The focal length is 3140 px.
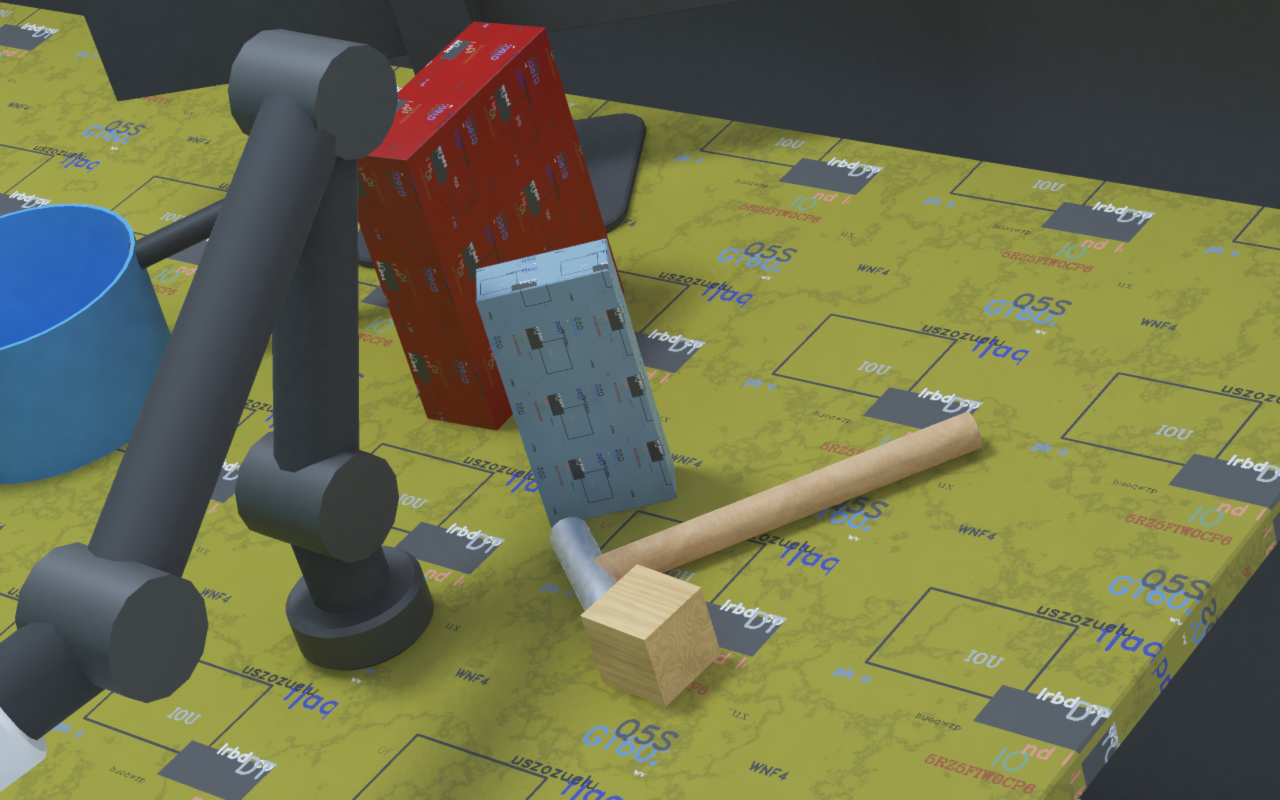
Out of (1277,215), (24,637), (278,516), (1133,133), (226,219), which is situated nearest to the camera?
(24,637)

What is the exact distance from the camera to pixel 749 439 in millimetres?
2106

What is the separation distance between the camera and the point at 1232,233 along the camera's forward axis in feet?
7.099

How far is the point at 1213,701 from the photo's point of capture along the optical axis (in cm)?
265.7

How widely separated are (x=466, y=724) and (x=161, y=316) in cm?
53.9

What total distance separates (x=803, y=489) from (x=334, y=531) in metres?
0.301

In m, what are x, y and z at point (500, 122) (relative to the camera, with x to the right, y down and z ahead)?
(-0.095, -0.190, 2.143)

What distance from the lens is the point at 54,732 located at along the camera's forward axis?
6.663 feet

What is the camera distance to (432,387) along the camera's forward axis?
219.8 cm

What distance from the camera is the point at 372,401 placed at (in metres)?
2.260

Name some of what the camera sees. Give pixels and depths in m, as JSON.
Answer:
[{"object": "box", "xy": [576, 382], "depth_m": 2.016}, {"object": "hammer", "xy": [758, 509], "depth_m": 2.001}]

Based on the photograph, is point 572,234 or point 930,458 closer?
point 930,458

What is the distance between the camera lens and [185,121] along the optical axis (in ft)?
8.846

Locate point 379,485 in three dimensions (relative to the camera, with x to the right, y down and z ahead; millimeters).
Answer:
(-163, 54, 1965)

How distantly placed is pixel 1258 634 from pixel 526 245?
0.764m

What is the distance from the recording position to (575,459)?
204.9 centimetres

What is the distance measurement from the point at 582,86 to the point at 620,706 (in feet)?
2.932

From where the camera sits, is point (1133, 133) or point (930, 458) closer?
point (930, 458)
